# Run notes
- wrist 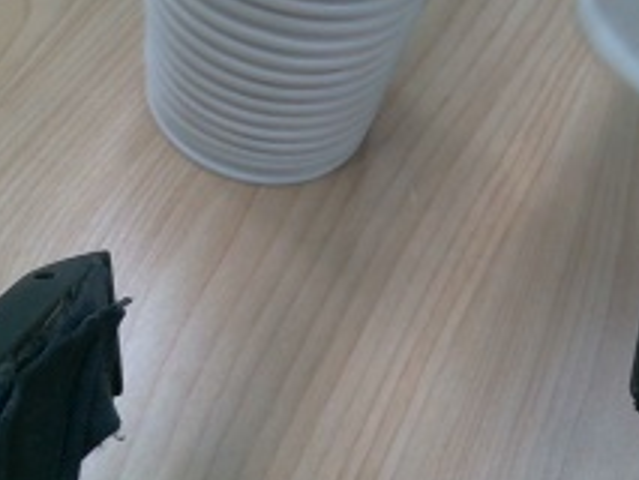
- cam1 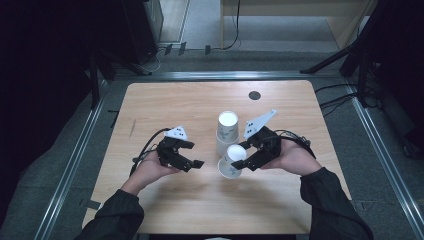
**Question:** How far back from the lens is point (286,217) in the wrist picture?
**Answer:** 7.6 inches.

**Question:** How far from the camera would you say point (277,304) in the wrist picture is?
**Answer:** 7.0 inches.

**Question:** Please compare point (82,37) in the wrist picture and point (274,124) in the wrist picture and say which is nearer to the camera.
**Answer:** Point (274,124) in the wrist picture.

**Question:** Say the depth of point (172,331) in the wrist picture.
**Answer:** 6.6 inches.

